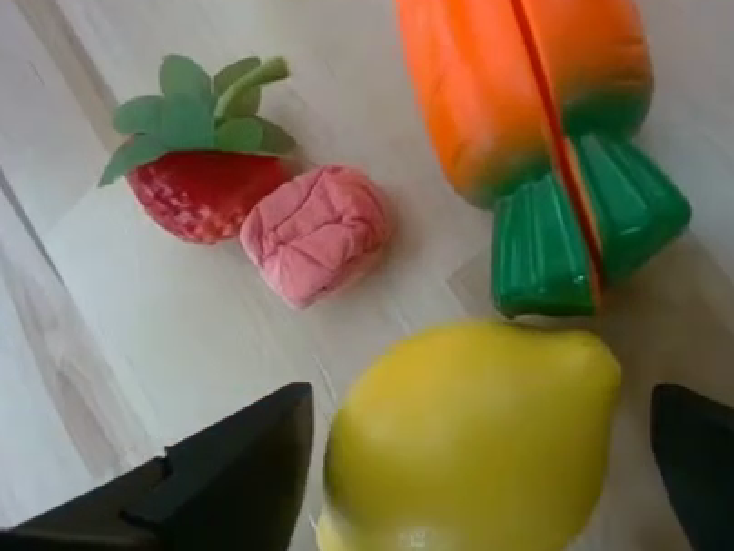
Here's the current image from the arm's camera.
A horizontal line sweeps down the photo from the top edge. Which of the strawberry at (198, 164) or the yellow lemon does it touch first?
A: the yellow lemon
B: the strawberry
B: the strawberry
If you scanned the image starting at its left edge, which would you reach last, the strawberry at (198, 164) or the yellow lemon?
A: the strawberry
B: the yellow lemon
B: the yellow lemon
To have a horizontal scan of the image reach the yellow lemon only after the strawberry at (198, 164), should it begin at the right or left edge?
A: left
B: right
A: left
